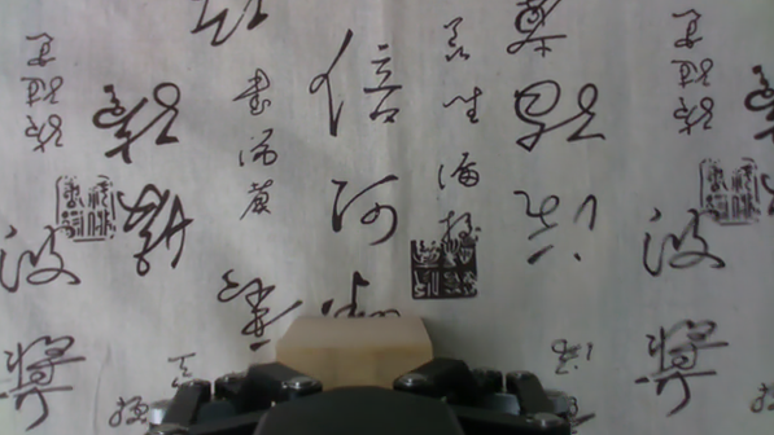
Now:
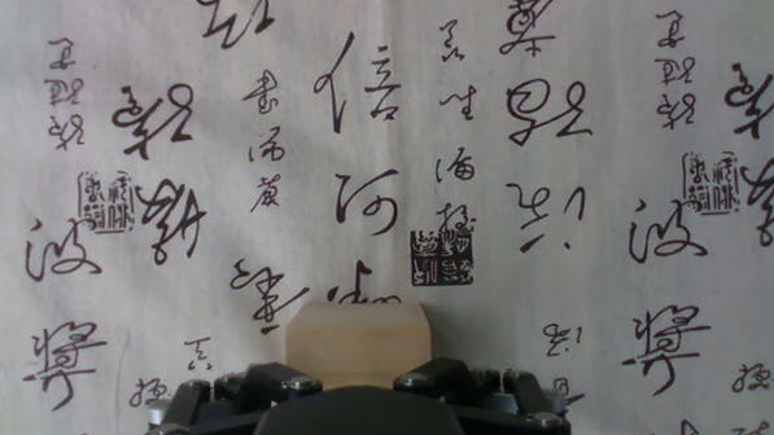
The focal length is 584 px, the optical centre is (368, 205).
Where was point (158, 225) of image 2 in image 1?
[141, 233]
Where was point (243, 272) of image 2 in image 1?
[231, 283]
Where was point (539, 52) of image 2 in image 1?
[549, 52]
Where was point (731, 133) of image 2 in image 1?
[751, 139]
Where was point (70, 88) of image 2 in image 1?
[49, 87]
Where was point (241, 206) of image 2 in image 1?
[230, 213]
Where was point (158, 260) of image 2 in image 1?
[141, 271]
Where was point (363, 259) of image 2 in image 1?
[360, 270]
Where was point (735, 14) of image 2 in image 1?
[755, 14]
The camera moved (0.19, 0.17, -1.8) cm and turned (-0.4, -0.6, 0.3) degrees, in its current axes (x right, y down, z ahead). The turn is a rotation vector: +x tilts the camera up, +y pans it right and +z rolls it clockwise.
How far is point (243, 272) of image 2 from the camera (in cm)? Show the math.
In image 1: (231, 283)
Lens distortion: small
Corrected for the turn = (231, 283) rotated by (0.4, 0.6, -0.3) degrees = (238, 279)
Shift in y = 279 − 272 = 7 px, too small to triangulate
Estimated depth ≈ 29.8 cm
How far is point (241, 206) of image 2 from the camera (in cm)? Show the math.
In image 1: (230, 213)
Lens distortion: small
Corrected for the turn = (230, 213) rotated by (0.4, 0.6, -0.3) degrees = (236, 210)
Shift in x = 236 − 241 = -5 px, too small to triangulate
Estimated depth ≈ 29.7 cm
